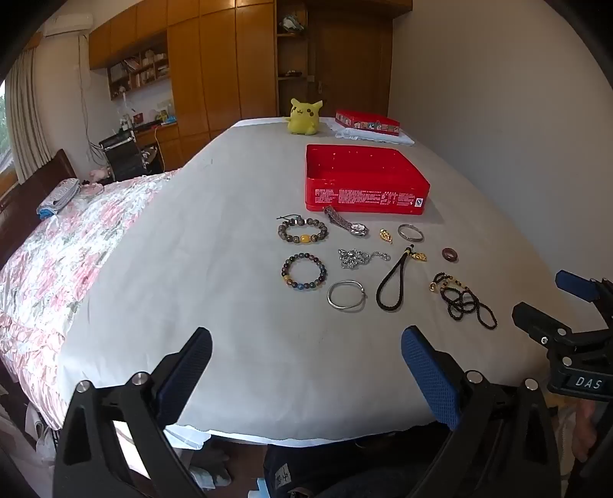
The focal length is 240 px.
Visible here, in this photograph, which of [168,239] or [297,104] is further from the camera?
[297,104]

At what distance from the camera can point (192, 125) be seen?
6.579ft

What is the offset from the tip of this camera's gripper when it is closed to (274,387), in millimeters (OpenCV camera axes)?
(-33, 97, 88)

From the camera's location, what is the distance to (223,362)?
23.5 centimetres

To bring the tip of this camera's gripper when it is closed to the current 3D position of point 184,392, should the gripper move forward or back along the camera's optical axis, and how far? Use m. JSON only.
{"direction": "back", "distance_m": 0.058}

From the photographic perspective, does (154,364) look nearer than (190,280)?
Yes

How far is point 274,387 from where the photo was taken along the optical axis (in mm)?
218

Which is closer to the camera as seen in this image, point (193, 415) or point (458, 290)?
point (193, 415)

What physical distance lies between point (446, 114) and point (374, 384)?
194.0cm

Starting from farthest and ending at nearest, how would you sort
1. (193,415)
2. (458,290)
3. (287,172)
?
(287,172)
(458,290)
(193,415)

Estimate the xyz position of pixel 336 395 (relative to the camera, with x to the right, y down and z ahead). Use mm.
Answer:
(30, 138, 211)

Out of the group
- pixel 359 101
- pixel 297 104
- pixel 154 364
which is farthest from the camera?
pixel 359 101

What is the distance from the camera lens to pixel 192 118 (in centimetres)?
194.9

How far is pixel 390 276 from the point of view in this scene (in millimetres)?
326

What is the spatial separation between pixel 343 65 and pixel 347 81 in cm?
21.5

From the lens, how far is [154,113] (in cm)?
223.7

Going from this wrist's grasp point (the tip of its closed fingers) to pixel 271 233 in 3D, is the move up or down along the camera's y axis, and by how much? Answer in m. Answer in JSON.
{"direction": "up", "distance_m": 0.081}

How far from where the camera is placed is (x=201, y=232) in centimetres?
40.3

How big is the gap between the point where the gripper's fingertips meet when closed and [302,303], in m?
0.166

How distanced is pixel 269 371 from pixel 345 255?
0.203 metres

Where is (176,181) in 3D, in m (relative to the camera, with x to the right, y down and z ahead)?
(-0.378, -0.230, 0.582)

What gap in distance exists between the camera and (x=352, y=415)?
19.6cm

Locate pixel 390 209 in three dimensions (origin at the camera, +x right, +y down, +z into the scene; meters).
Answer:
(0.166, -0.103, 0.442)

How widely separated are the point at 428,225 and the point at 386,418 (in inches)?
14.38

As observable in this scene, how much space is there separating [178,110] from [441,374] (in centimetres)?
281.0

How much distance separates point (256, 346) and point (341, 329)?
101 mm

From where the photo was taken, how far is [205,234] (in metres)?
0.397
